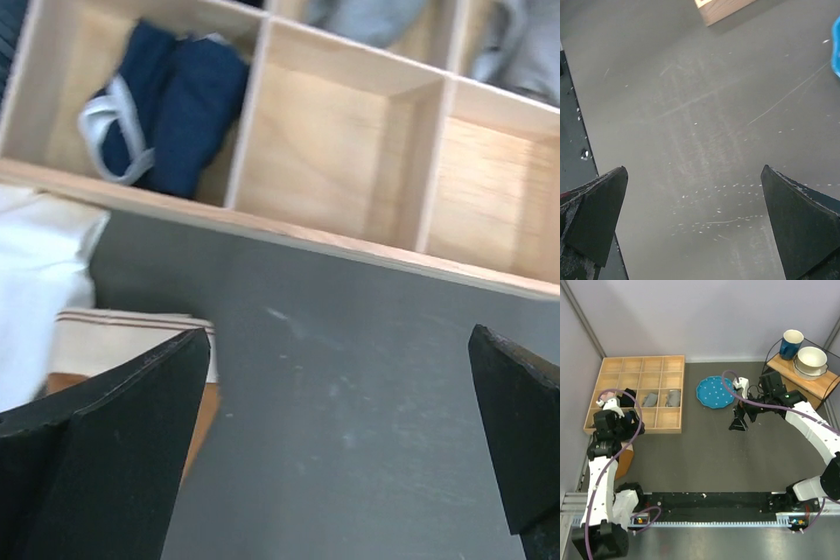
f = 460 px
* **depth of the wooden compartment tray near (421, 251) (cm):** 26
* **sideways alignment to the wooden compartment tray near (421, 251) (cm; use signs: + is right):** 5
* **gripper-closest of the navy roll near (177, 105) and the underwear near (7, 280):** navy roll
